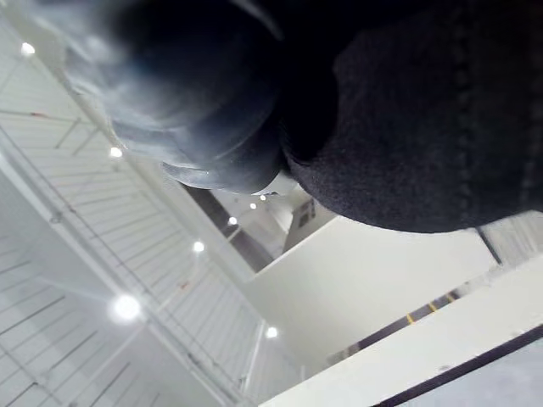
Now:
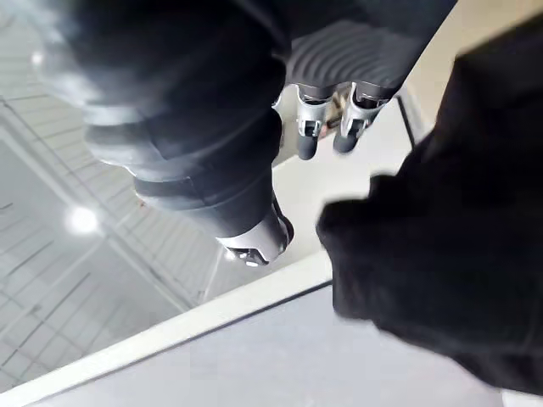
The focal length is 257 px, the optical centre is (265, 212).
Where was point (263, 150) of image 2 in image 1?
on the gripper
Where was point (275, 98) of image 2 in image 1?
moved
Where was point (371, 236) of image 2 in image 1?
moved
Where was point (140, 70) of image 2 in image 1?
on the gripper
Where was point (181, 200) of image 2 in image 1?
moved
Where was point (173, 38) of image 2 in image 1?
on the gripper
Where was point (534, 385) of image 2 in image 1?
out of view
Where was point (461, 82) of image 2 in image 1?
on the gripper
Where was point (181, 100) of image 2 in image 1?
on the gripper
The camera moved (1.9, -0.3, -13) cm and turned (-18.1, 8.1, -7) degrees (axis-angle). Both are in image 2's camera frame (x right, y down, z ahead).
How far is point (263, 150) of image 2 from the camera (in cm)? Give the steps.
In image 1: it moves with the camera, so can't triangulate
Depth: about 6.0 cm
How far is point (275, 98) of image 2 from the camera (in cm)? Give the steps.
In image 1: it moved, so can't triangulate
Depth: about 5.8 cm
